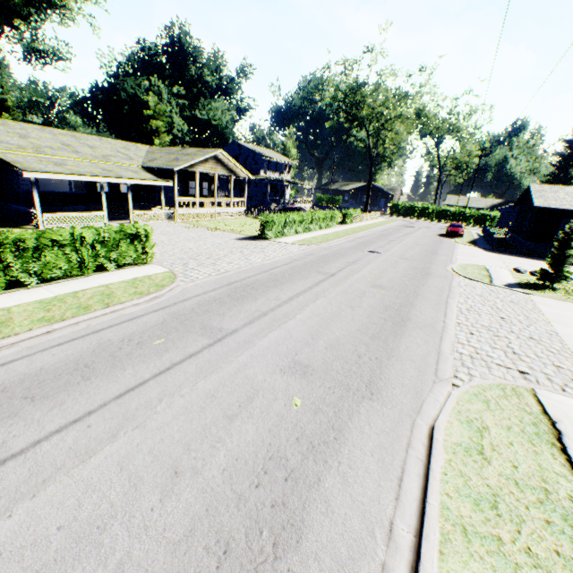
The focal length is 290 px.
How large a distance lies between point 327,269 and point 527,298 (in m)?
9.77

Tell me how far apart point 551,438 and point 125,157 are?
32.0 meters

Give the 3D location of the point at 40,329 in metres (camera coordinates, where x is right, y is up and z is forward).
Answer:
(-6.15, -1.06, 7.17)

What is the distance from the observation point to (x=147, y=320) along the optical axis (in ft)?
27.4

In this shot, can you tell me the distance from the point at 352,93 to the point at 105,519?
157ft

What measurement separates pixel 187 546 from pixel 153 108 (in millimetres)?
55522

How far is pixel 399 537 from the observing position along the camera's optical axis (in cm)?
365

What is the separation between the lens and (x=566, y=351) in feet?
29.5

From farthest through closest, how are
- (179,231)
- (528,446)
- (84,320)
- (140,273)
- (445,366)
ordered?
(179,231), (140,273), (84,320), (445,366), (528,446)

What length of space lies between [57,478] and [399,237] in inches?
1240

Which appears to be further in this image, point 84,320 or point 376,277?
point 376,277

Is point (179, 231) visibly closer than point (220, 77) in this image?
Yes

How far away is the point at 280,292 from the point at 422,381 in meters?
6.17

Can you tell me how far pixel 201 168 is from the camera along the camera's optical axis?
27109 mm

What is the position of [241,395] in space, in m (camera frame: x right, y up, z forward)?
(-0.91, -2.19, 5.77)

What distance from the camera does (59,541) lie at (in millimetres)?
3266

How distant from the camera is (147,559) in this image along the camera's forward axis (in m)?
3.19

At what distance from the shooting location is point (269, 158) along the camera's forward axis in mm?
48125

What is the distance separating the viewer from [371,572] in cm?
328

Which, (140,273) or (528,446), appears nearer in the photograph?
(528,446)

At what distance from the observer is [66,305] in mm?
8477

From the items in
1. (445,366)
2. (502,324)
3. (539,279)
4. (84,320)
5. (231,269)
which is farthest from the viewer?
(539,279)

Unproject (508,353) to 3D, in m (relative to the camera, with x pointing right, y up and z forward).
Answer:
(6.49, -1.95, 8.39)
